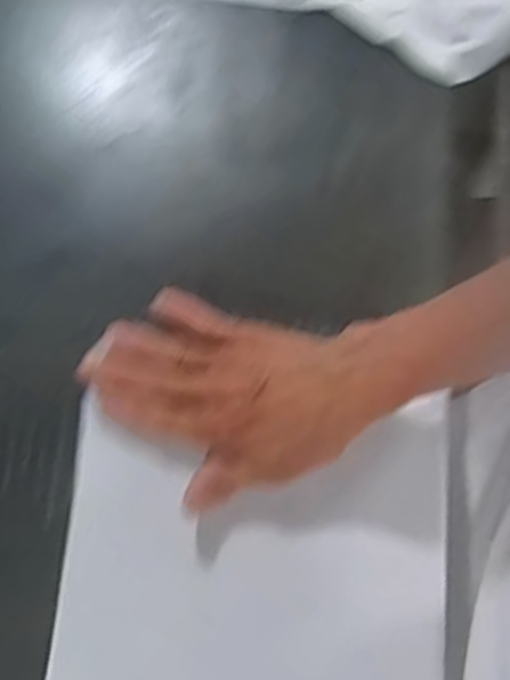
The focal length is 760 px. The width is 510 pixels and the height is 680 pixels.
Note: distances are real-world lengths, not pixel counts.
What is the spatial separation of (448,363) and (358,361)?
0.049 metres

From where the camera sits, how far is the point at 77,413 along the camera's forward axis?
48.2cm

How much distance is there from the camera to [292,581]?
1.495 ft

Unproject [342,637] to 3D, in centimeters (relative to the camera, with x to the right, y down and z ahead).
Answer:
(5.3, 17.7, 44.8)

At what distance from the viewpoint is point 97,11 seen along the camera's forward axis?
587mm

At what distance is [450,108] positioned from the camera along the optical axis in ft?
1.788

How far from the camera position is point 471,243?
1.719 ft

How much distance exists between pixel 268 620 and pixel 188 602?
49 mm

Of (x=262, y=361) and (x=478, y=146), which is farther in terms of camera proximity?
(x=478, y=146)

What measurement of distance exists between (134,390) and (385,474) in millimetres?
164

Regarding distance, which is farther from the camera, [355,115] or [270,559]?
[355,115]

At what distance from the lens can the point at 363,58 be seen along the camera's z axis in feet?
1.821

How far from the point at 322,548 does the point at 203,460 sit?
9.1 cm

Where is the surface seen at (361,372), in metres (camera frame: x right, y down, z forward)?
(0.059, 0.018, 0.415)

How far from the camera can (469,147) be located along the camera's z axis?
53.3 cm

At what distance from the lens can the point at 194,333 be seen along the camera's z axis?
47.4cm

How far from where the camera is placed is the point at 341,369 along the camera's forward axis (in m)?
0.419

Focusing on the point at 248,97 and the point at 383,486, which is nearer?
the point at 383,486

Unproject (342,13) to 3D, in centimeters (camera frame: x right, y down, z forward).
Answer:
(6.7, -24.4, 56.1)

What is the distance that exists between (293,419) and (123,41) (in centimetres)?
33.3

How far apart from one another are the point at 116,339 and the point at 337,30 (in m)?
0.285
